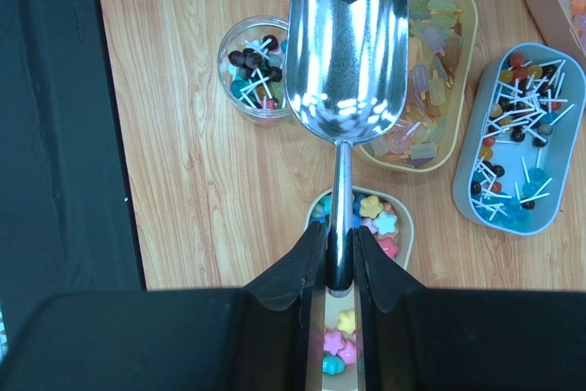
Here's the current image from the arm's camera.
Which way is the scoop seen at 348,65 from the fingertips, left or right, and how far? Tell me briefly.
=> From here, 0.1 inches right.
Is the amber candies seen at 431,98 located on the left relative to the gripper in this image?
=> nope
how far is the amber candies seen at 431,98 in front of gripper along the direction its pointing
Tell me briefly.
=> The amber candies seen at 431,98: 8.7 inches.
